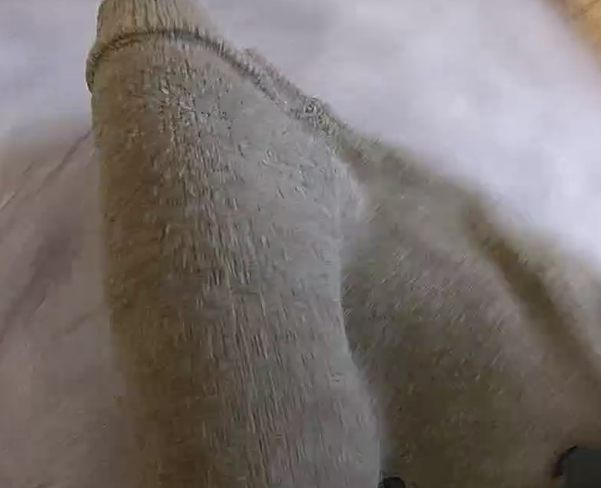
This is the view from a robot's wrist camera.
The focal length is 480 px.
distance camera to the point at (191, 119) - 0.108 meters
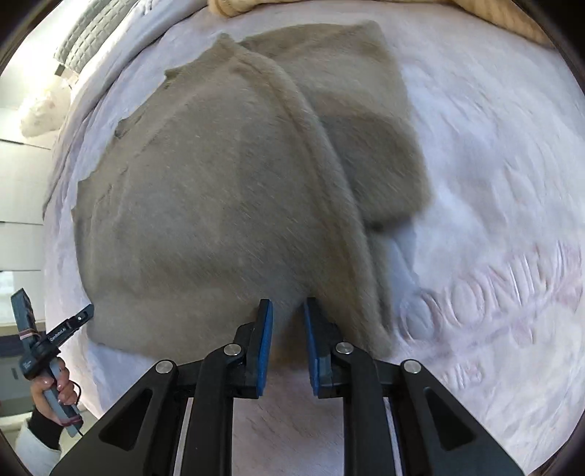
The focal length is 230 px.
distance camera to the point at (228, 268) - 0.125 meters
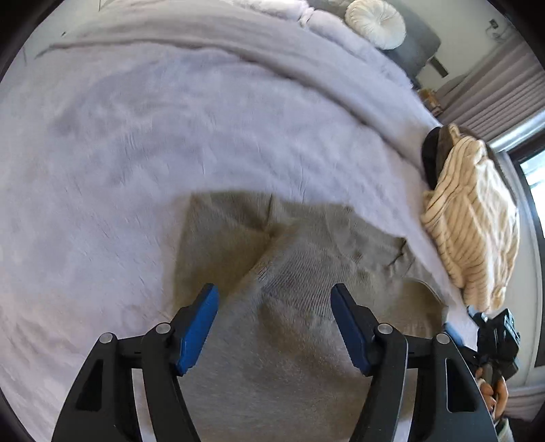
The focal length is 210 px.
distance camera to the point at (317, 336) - 0.199 meters
